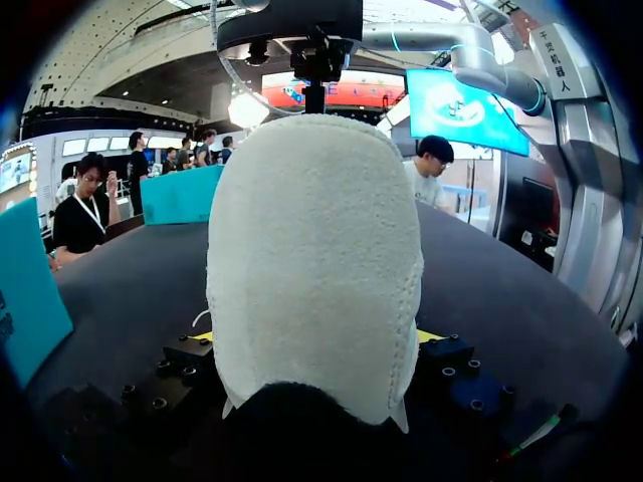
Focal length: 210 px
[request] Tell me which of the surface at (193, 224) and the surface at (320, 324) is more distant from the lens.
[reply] surface at (193, 224)
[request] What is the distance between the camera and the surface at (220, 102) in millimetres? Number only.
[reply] 4892
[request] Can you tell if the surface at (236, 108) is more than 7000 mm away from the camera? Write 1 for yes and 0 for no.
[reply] 0
